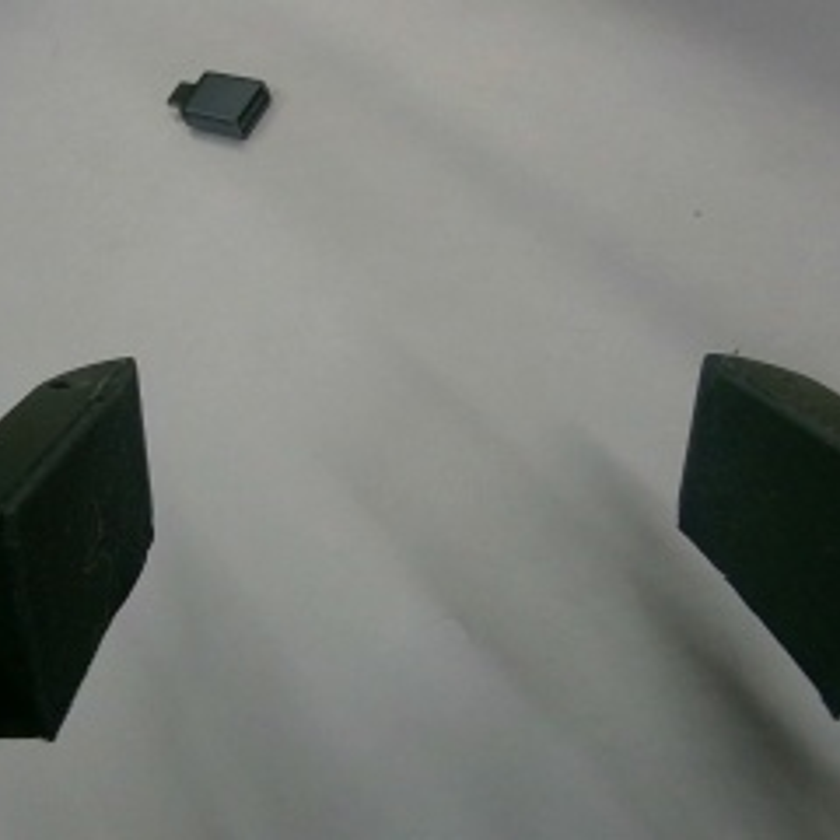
To grasp the small dark block at (222, 99), the gripper must open about 1.6 cm.
From the viewpoint of this photo, the small dark block at (222, 99) is 18.8 cm away.
